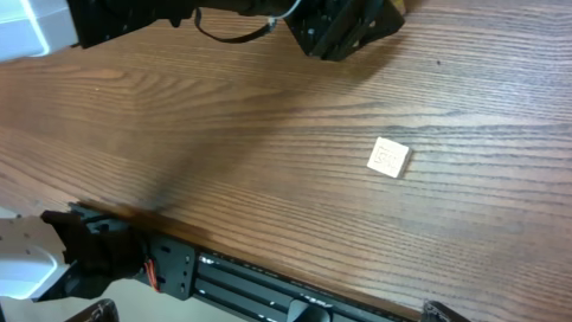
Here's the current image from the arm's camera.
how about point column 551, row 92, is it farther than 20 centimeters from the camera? Yes.
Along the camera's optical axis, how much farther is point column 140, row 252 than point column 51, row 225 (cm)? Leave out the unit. 10.0
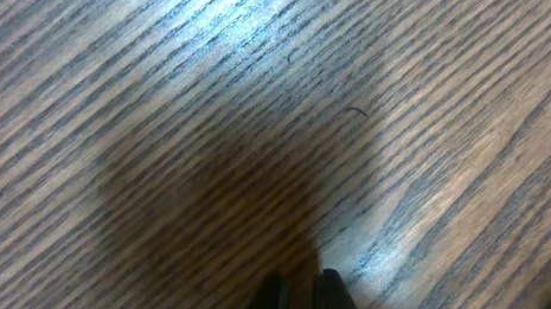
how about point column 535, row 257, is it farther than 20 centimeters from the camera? No.
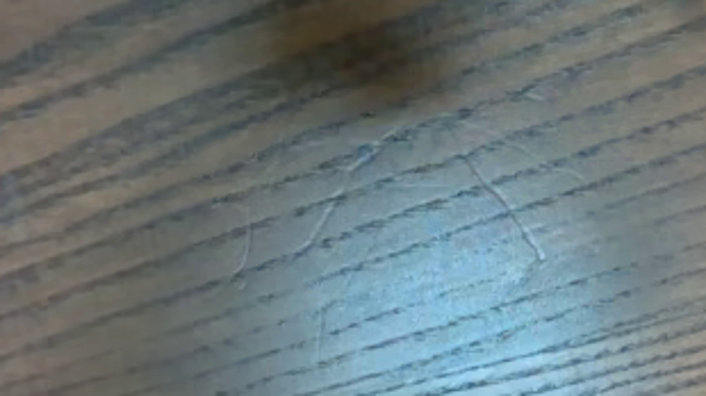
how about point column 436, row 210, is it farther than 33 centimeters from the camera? No.
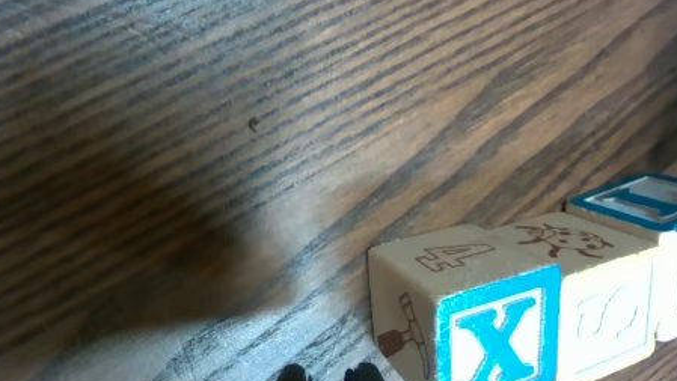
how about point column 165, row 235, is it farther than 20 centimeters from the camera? No.
